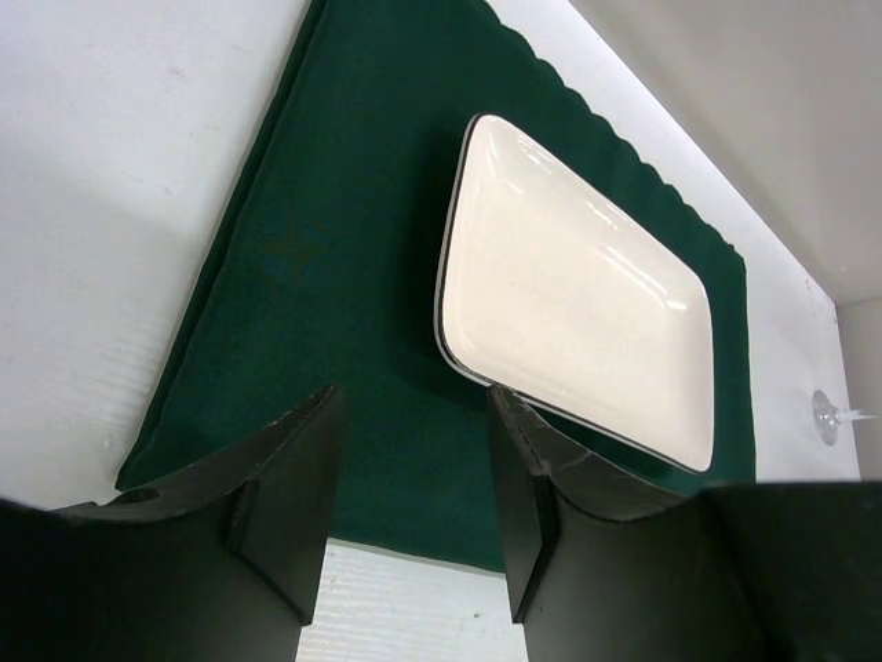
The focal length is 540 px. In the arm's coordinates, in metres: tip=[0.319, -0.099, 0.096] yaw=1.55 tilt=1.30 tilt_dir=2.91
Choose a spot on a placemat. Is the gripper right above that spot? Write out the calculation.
Placemat: pixel (317, 288)
Where the gripper would land: (295, 437)
Offset right in the image ≈ 0.002 m
Offset up in the image ≈ 0.064 m
Image right, in the arm's axes = (cos(yaw), sin(yaw)) = (cos(1.55), sin(1.55)) = (0.021, 1.000)
Image up, in the arm's axes = (-sin(yaw), cos(yaw)) = (-1.000, 0.021)
Move = offset right × image right + offset up × image up = 0.002 × (0.021, 1.000) + 0.064 × (-1.000, 0.021) = (-0.064, 0.003) m
Target = tip + move = (0.319, -0.099) + (-0.064, 0.003) = (0.255, -0.096) m
Length of the move = √((-0.064)² + 0.003²) = 0.064 m
Lined up (within 0.02 m)? 0.064 ≥ 0.02, so no
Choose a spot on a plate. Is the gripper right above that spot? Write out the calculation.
Plate: pixel (565, 306)
Where the gripper would land: (295, 437)
Offset right in the image ≈ 0.161 m
Offset up in the image ≈ 0.094 m
Image right, in the arm's axes = (cos(yaw), sin(yaw)) = (cos(1.55), sin(1.55)) = (0.021, 1.000)
Image up, in the arm's axes = (-sin(yaw), cos(yaw)) = (-1.000, 0.021)
Move = offset right × image right + offset up × image up = 0.161 × (0.021, 1.000) + 0.094 × (-1.000, 0.021) = (-0.091, 0.163) m
Target = tip + move = (0.319, -0.099) + (-0.091, 0.163) = (0.228, 0.064) m
Length of the move = √((-0.091)² + 0.163²) = 0.187 m
Lined up (within 0.02 m)? 0.187 ≥ 0.02, so no
